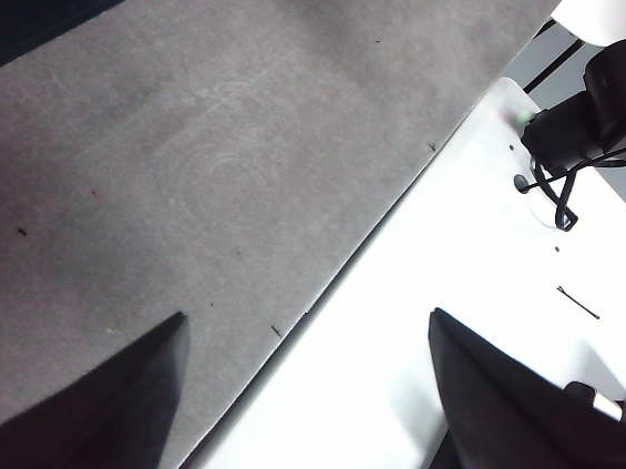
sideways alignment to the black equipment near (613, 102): 23.1 centimetres to the right
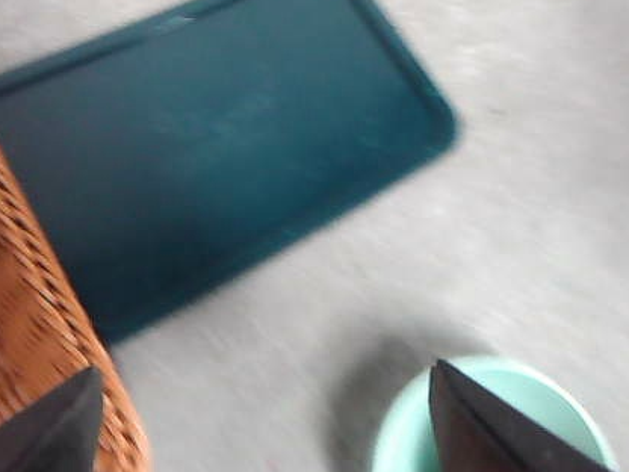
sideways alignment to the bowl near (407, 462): 7.1 centimetres to the right
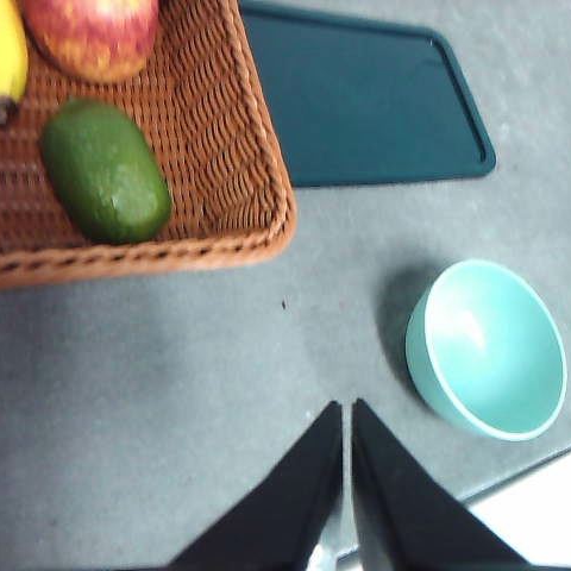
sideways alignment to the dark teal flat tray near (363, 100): 1.2 centimetres to the right
